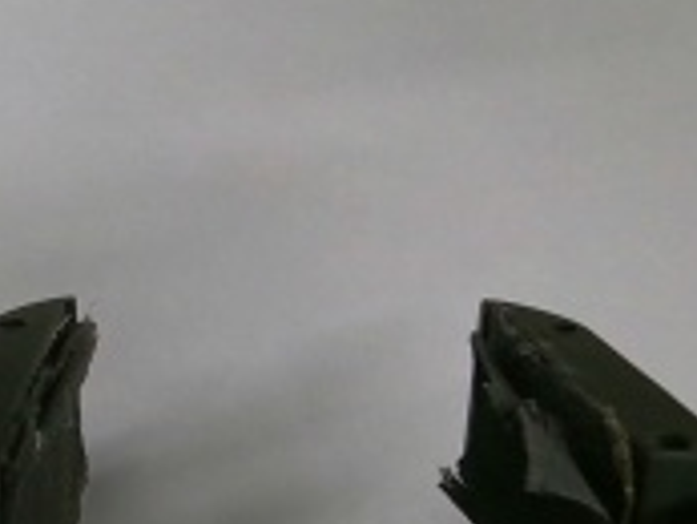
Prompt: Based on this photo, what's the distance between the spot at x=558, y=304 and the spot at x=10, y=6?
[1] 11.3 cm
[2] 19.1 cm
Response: 1

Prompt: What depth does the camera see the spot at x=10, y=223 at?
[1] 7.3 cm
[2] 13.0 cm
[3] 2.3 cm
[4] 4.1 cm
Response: 2

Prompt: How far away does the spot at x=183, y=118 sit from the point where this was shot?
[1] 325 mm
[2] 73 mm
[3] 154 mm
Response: 3

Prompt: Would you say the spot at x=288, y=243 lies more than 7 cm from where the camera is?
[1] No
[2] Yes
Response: 2

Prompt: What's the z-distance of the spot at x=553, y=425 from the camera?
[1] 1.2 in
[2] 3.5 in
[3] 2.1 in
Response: 2

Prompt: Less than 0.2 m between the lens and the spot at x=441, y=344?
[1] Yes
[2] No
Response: 1

